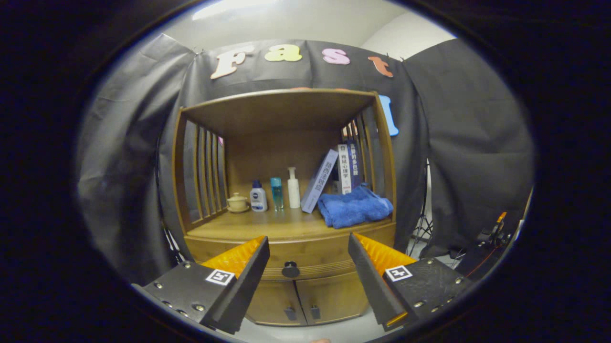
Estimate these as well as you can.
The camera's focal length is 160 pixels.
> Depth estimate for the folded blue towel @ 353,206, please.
346 millimetres
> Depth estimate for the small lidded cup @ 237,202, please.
539 millimetres
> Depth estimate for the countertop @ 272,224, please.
407 millimetres
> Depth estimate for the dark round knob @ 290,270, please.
300 millimetres
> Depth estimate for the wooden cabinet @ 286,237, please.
318 millimetres
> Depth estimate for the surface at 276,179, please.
571 millimetres
